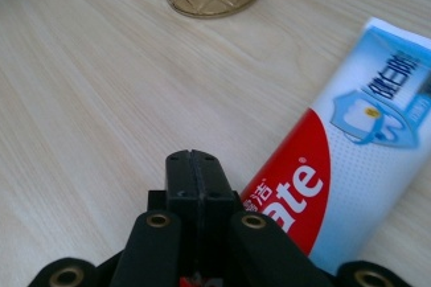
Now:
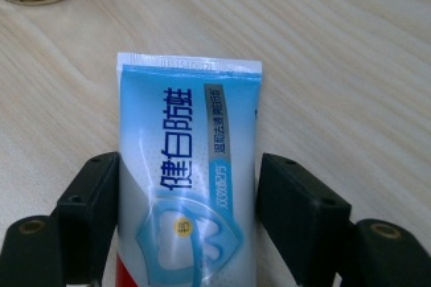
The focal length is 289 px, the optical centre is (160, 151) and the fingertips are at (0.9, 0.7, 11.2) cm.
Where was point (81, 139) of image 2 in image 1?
[256, 98]
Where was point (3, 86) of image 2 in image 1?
[190, 66]
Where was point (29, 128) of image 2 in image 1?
[214, 91]
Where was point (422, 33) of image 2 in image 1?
out of view
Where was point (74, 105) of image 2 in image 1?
[248, 76]
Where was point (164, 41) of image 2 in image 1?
[316, 35]
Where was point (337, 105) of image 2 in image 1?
out of view
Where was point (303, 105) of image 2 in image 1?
out of view
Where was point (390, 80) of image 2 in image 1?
out of view
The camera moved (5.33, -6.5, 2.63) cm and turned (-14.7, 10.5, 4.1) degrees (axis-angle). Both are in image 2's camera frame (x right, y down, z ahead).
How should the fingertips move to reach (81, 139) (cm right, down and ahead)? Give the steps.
Same point in image 1: (256, 98)
Lens distortion: small
Corrected for the turn = (256, 98) rotated by (14.7, -10.5, -4.1) degrees = (199, 14)
Parallax in y = 14 - 139 = -125 px
Pixels from centre = 14 - 151 = -137 px
Depth = (focal length * move down - pixels from centre * move ahead) / parallax = (289 * (-6.5) - (-137) * 2.63) / (-125) = (-1878.5 - (-360.31)) / (-125) = -1518.19 / (-125) = 12.1 cm
Right of the camera = (x - centre x) * depth / focal length = (81 - 160) * 12.1 / 289 = -3.3 cm
Down from the camera = (y - centre y) * depth / focal length = (139 - 151) * 12.1 / 289 = -0.5 cm
Offset = (right, down, depth) - fingertips = (-3.3, -0.5, 12.1) - (0.9, 0.7, 11.2) = (-4.2, -1.2, 0.9) cm
Between the fingers? maybe
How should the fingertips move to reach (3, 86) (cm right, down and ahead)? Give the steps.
Same point in image 1: (190, 66)
Lens distortion: small
Corrected for the turn = (190, 66) rotated by (14.7, -10.5, -4.1) degrees = (127, -24)
Parallax in x = 127 - 3 = 124 px
Pixels from centre = 127 - 160 = -33 px
Depth = (focal length * move right - pixels from centre * move ahead) / parallax = (289 * 5.33 - (-33) * 2.63) / 124 = (1540.37 - (-86.79)) / 124 = 1627.16 / 124 = 13.1 cm
Right of the camera = (x - centre x) * depth / focal length = (3 - 160) * 13.1 / 289 = -7.1 cm
Down from the camera = (y - centre y) * depth / focal length = (86 - 151) * 13.1 / 289 = -2.9 cm
Offset = (right, down, depth) - fingertips = (-7.1, -2.9, 13.1) - (0.9, 0.7, 11.2) = (-8.0, -3.6, 1.9) cm
Between the fingers? no
